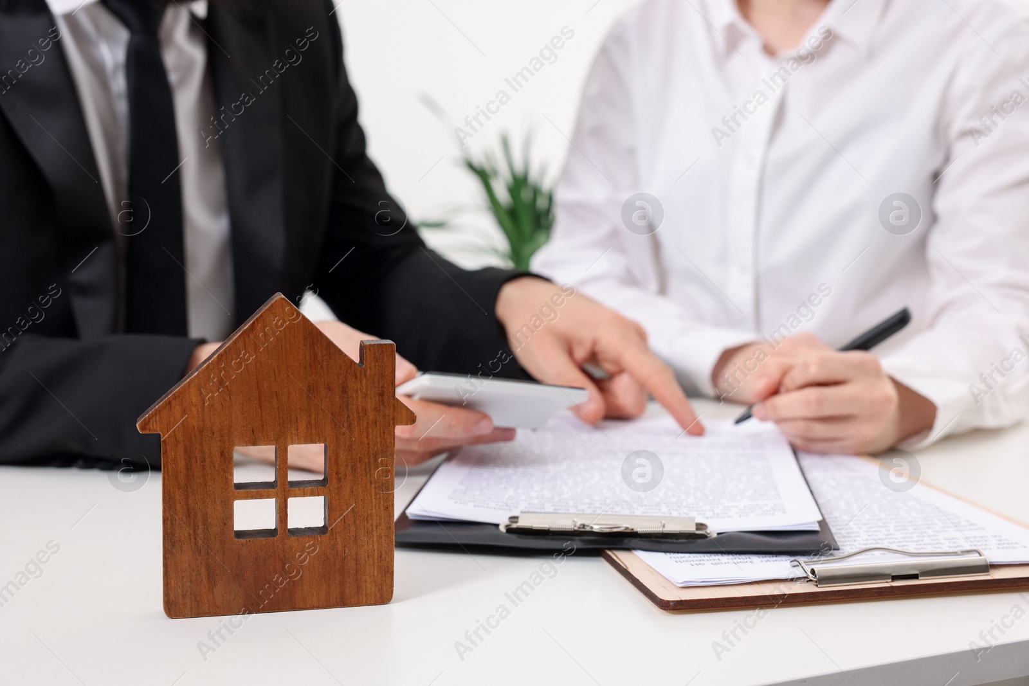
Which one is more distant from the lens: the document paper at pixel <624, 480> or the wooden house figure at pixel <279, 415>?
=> The document paper.
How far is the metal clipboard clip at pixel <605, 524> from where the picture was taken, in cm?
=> 49 cm.
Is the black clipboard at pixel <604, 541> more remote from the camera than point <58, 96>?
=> Nope.
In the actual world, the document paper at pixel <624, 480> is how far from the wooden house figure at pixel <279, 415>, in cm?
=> 21 cm.
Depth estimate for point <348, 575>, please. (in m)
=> 0.44 m.
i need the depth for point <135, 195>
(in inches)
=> 28 in.
